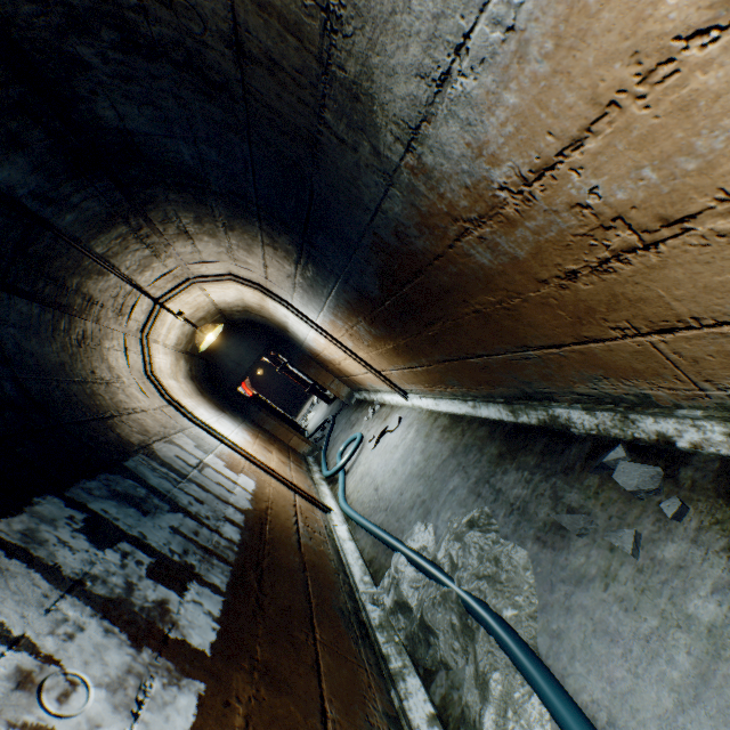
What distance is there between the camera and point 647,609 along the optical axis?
4.16 feet

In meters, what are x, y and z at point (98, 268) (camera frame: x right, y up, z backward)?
(-2.00, 0.72, -2.74)

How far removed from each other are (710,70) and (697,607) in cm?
146

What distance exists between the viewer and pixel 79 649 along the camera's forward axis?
967 millimetres

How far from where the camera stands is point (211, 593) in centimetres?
154

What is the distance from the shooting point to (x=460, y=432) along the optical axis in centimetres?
317

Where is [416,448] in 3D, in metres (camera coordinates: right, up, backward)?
(0.53, -0.85, -3.70)

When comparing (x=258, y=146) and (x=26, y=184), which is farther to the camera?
(x=26, y=184)

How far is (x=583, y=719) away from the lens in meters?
1.16

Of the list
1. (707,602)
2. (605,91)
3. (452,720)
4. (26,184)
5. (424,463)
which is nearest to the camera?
(605,91)

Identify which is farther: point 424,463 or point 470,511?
point 424,463

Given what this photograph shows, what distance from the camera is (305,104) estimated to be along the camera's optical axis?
50.4 inches

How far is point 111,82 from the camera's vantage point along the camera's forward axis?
1533 mm

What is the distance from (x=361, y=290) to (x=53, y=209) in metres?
1.82

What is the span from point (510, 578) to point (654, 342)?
4.15 ft

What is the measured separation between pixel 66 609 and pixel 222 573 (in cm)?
76

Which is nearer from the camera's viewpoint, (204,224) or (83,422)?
(83,422)

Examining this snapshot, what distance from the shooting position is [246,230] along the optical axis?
2789 millimetres

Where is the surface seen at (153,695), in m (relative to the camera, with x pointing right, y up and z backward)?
(-0.57, -0.89, -0.99)

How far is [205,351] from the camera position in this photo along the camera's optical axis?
23.2 ft

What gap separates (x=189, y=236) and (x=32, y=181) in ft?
4.24

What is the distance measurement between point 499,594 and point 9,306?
2.98 meters

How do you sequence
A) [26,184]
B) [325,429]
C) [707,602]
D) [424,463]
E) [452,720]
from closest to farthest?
[707,602] < [452,720] < [26,184] < [424,463] < [325,429]
